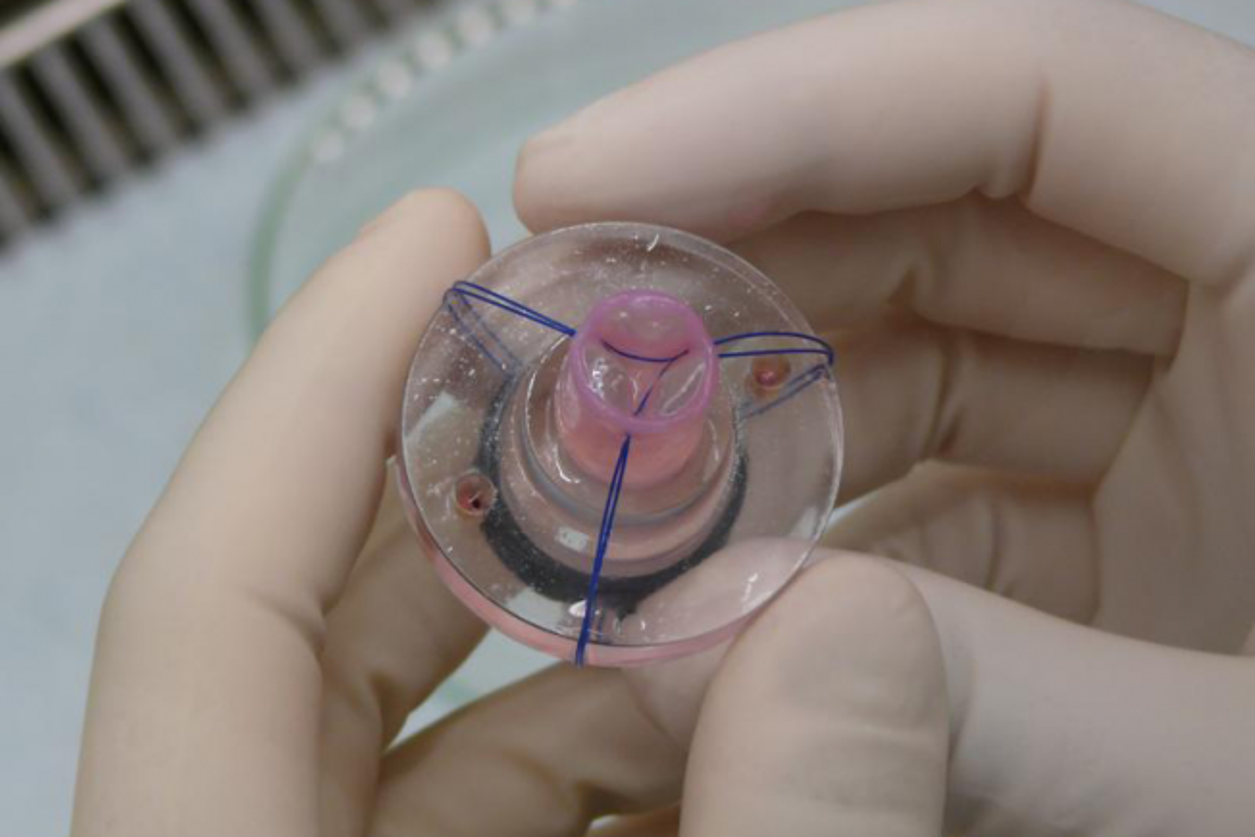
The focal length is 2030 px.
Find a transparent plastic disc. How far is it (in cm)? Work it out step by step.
Pixel: (564, 447)
Endpoints: (414, 362), (822, 520)
Apparent size = √((822 − 414)² + (520 − 362)²) = 438 px
Physical size ≈ 3.6 cm
Distance = focal length × physical size / apparent size = 2030 × 3.6 / 438 = 16.7 cm
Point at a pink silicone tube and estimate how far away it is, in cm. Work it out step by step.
Pixel: (636, 387)
Endpoints: (609, 478), (659, 293)
Apparent size = √((659 − 609)² + (478 − 293)²) = 192 px
Physical size ≈ 1.5 cm
Distance = focal length × physical size / apparent size = 2030 × 1.5 / 192 = 15.9 cm
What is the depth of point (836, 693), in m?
0.165
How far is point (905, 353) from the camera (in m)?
0.204
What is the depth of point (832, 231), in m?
0.195
